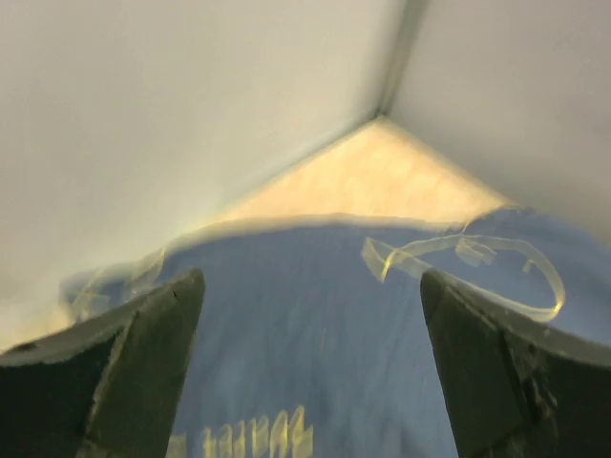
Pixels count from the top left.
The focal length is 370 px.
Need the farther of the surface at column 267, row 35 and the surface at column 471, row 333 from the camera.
The surface at column 267, row 35.
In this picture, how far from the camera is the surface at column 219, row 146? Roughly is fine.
Approx. 591mm.
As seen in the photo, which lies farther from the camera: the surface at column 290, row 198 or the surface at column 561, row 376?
The surface at column 290, row 198.
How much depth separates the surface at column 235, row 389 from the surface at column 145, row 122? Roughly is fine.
Approx. 76mm.
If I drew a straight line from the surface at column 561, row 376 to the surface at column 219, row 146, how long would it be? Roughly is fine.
Approx. 579mm.
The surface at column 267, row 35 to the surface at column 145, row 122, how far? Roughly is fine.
Approx. 212mm.
